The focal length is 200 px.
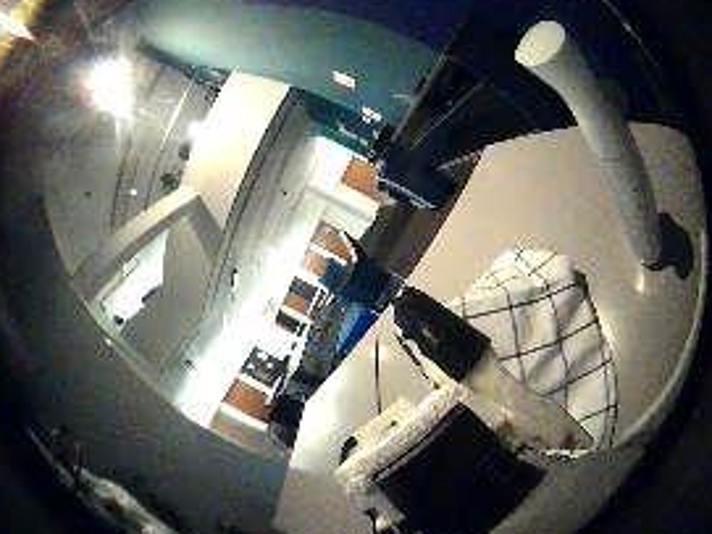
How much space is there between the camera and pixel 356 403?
617 mm

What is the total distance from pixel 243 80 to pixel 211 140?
1.36 meters

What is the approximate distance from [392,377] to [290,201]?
531.6 cm

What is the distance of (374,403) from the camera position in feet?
1.71

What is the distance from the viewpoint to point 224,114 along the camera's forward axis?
8.460 ft

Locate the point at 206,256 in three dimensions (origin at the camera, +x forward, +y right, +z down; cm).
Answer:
(315.3, -281.7, -15.5)

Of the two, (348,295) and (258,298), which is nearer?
(348,295)

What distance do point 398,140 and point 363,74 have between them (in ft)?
3.00

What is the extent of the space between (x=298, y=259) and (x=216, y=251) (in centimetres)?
274.2

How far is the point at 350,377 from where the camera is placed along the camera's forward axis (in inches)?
30.98

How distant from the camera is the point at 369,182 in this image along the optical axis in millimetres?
5372

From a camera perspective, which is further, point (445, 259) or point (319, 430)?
point (319, 430)

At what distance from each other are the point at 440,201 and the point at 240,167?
10.733 feet

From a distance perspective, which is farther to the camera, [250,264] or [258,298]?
[258,298]

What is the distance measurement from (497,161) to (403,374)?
67.1 cm

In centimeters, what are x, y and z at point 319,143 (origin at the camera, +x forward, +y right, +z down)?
(486.7, -99.9, -344.3)

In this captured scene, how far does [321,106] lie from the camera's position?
10.473ft

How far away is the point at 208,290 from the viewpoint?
3.35 meters

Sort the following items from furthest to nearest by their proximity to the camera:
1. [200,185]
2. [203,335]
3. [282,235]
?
[282,235] > [203,335] > [200,185]

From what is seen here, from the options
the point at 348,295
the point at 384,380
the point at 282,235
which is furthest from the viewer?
the point at 282,235

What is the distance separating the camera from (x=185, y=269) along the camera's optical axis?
3191mm

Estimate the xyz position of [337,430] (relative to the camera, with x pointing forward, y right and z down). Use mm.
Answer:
(613, -58, 606)

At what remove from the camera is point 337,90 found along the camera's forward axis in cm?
219.4
